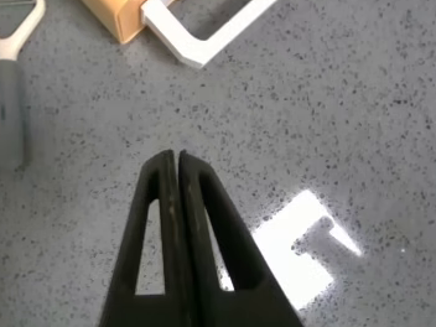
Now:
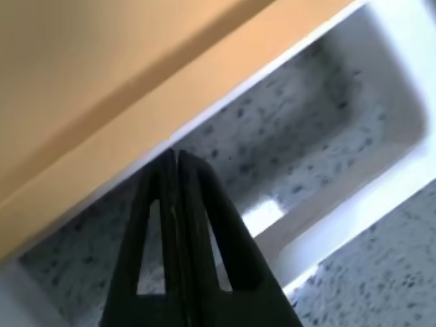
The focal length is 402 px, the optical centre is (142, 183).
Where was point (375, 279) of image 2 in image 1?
[328, 33]
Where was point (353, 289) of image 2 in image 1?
[317, 39]
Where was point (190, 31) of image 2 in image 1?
out of view
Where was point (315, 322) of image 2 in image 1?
[300, 57]
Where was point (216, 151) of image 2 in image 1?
out of view
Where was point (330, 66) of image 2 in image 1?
out of view
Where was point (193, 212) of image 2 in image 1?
on the gripper
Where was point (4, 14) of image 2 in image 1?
out of view
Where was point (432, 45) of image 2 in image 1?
out of view
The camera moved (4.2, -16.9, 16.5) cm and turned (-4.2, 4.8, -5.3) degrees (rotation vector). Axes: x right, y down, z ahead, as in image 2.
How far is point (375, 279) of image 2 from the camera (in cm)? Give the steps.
Match in image 1: (328, 33)
Lens distortion: small
Corrected for the turn = (328, 33) rotated by (4.2, -4.8, 5.3) degrees = (307, 21)
Disparity in y = 21 - 279 = -258 px
Pixels from centre = 21 - 183 = -162 px
Depth = (focal length × move down - pixels from centre × move ahead) / disparity = (402 × (-16.9) - (-162) × 16.5) / (-258) = (-6793.8 - (-2673)) / (-258) = -4120.8 / (-258) = 16.0 cm
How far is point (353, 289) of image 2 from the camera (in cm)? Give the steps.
Match in image 1: (317, 39)
Lens distortion: small
Corrected for the turn = (317, 39) rotated by (4.2, -4.8, 5.3) degrees = (296, 26)
Disparity in y = 26 - 289 = -263 px
Pixels from centre = 26 - 183 = -157 px
Depth = (focal length × move down - pixels from centre × move ahead) / disparity = (402 × (-16.9) - (-157) × 16.5) / (-263) = (-6793.8 - (-2590.5)) / (-263) = -4203.3 / (-263) = 16.0 cm
